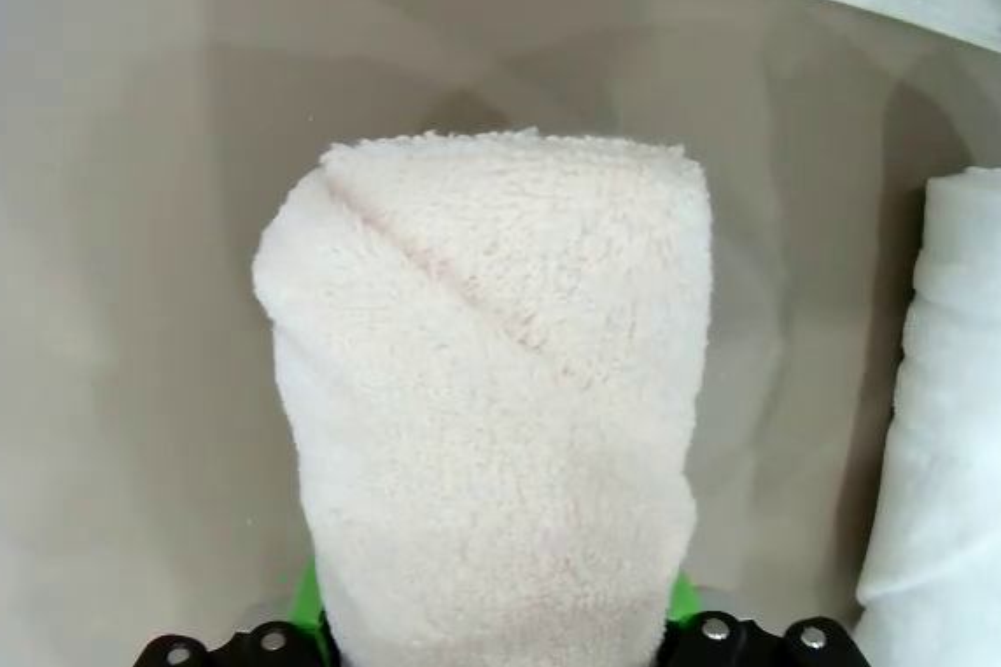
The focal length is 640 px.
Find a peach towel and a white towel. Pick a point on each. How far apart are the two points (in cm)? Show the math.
Peach towel: pixel (483, 447), depth ≈ 8.7 cm
White towel: pixel (965, 484), depth ≈ 15.0 cm
Offset across the image ≈ 14.8 cm
Depth offset = 15.0 - 8.7 = 6.3 cm
Total distance = √(offset across the image² + depth offset²) = √(14.8² + 6.3²) = 16.1 cm
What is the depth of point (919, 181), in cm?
17.3
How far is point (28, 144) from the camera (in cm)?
11.3
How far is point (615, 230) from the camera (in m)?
0.083
